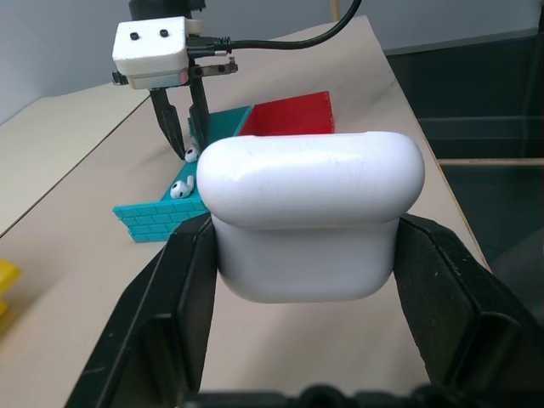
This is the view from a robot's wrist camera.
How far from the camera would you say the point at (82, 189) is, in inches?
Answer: 13.6 inches
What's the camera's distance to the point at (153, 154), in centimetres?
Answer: 36.2 centimetres
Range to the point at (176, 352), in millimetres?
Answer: 65 millimetres
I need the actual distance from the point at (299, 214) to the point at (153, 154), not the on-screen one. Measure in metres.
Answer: 0.324 metres
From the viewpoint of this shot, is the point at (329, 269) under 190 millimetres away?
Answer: yes
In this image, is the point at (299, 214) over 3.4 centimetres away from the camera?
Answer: yes
